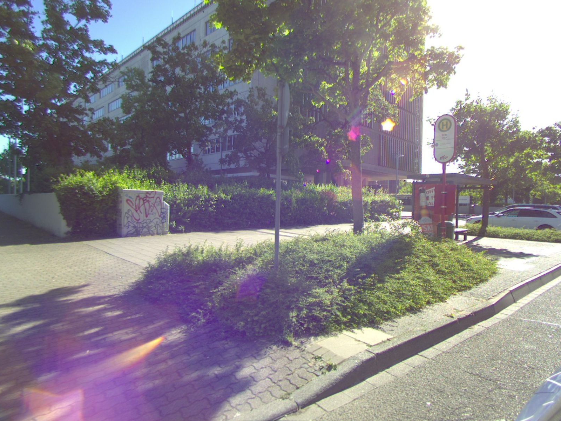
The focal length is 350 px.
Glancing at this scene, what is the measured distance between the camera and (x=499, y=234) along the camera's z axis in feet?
50.6

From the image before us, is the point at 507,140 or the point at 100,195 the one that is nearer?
the point at 100,195

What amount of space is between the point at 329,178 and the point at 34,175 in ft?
68.9

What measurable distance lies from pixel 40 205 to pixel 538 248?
17.2m

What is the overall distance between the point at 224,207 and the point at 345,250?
1005 cm

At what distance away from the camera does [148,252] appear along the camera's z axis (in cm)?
859

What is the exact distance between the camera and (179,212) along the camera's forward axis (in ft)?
43.1

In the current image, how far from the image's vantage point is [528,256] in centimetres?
948

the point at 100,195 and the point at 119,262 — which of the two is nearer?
the point at 119,262

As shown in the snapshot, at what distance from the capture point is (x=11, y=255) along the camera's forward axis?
760cm

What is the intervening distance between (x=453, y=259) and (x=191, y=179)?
506 inches

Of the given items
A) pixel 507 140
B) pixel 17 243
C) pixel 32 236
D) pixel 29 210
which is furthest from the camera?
pixel 507 140

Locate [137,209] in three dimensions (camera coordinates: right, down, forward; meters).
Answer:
(-4.75, -0.02, 11.56)

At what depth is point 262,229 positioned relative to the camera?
579 inches

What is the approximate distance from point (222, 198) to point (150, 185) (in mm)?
2929

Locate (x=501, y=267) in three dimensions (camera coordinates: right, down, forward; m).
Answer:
(4.71, 1.18, 7.49)

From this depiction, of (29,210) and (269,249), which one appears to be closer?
(269,249)

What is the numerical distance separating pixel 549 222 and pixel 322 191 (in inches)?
438

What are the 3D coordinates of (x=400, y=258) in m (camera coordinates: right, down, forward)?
(2.03, 0.79, 5.95)

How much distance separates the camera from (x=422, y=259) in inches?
246

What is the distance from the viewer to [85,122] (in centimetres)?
1596

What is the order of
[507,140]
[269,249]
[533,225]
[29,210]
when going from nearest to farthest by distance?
1. [269,249]
2. [29,210]
3. [507,140]
4. [533,225]

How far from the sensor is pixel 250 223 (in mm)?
15879
